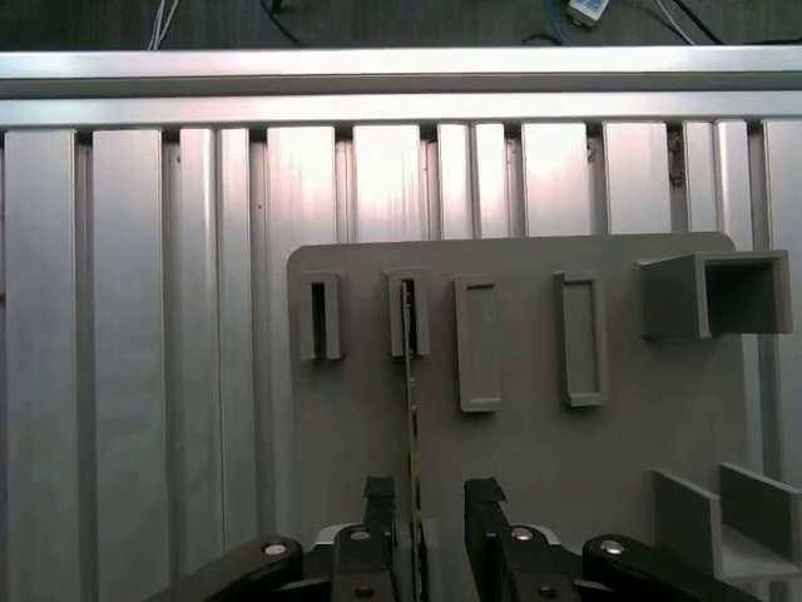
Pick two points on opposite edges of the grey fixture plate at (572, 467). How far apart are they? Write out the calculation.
True span ≈ 20.6 cm
Edge pixels: (295, 426), (744, 409)
Span in pixels = √((744 - 295)² + (426 - 409)²) = 449 px
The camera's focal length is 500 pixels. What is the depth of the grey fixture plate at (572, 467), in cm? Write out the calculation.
Depth = focal length × true span / span in pixels = 500 × 20.6 / 449 = 22.9 cm
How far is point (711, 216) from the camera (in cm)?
23.7
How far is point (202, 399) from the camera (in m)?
0.225
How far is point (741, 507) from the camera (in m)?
0.213
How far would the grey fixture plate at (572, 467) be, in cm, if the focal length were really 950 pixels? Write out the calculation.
Depth = focal length × true span / span in pixels = 950 × 20.6 / 449 = 43.6 cm
